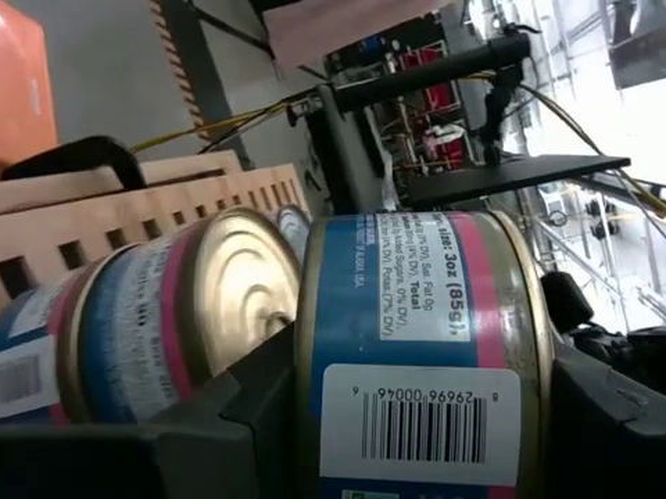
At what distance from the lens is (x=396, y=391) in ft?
0.239

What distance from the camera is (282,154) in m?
3.263

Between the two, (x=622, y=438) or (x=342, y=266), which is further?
(x=342, y=266)

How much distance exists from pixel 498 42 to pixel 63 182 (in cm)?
79.8

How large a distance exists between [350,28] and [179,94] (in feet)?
5.810

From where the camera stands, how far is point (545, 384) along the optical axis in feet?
0.235

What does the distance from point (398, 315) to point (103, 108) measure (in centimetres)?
195.4

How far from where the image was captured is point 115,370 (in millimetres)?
129

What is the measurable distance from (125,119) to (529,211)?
408.8 centimetres

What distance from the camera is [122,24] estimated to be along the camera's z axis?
200.4 cm

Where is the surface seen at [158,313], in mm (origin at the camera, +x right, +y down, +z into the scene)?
(-49, 18, 129)

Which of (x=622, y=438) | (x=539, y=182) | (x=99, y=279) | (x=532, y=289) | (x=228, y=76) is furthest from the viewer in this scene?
(x=228, y=76)

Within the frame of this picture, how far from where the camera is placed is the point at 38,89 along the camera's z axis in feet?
3.829

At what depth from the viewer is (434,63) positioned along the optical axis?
895 mm

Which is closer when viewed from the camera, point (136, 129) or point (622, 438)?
point (622, 438)

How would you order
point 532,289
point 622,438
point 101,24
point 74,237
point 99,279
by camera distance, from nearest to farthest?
1. point 622,438
2. point 532,289
3. point 99,279
4. point 74,237
5. point 101,24

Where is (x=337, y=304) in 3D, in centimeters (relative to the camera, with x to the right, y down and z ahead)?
(0.1, 1.0, 8.1)

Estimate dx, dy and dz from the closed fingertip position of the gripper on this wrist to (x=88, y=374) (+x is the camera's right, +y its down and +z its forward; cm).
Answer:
(-8.7, 1.6, 2.3)

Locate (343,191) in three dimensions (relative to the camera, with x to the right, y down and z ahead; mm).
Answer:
(23, -118, 923)

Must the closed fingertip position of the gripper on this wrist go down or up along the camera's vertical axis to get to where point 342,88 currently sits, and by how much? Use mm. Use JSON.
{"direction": "up", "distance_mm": 355}

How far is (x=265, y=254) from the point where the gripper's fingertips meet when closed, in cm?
6.7

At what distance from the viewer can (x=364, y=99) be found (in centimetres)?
92.8

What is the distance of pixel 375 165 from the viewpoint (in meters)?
1.139

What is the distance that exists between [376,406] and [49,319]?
11.9 centimetres

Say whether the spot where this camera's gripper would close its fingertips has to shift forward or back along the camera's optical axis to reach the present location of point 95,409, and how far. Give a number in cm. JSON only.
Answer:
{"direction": "forward", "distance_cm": 2.1}

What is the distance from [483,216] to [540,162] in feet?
3.284
